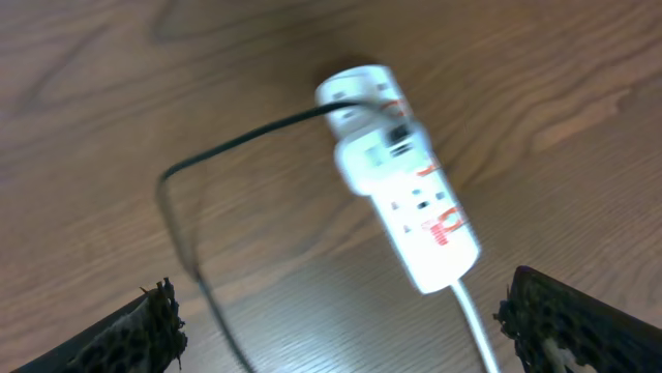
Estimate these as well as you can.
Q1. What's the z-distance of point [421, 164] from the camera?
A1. about 27.1 cm

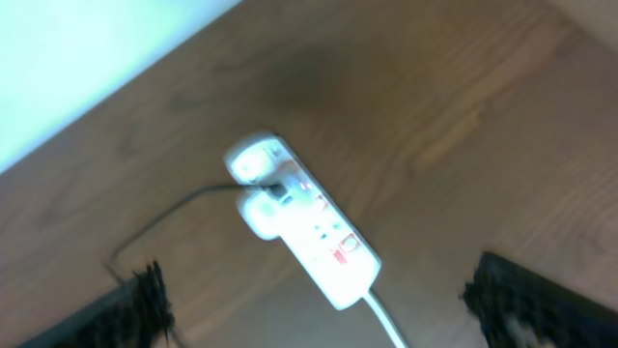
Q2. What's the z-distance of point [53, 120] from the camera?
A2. about 43.4 cm

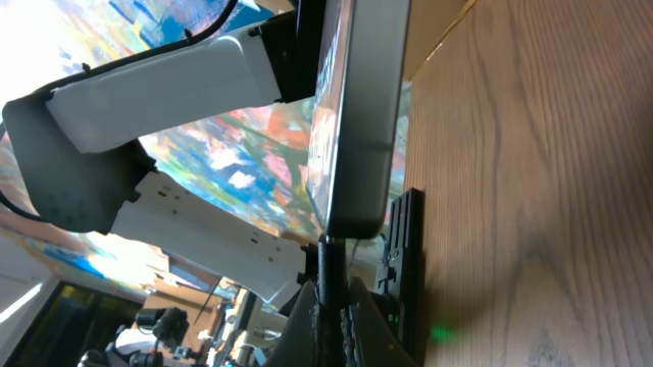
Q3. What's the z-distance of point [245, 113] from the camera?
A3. about 103.8 cm

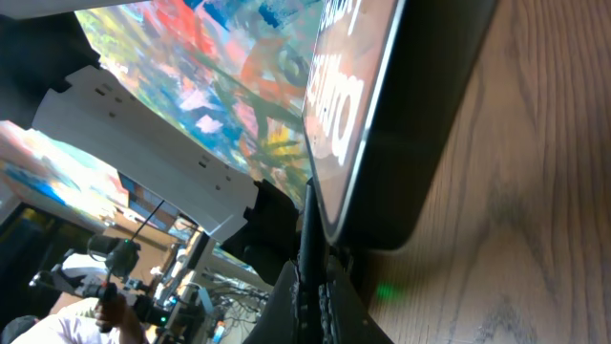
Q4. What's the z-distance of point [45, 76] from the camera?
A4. about 23.3 cm

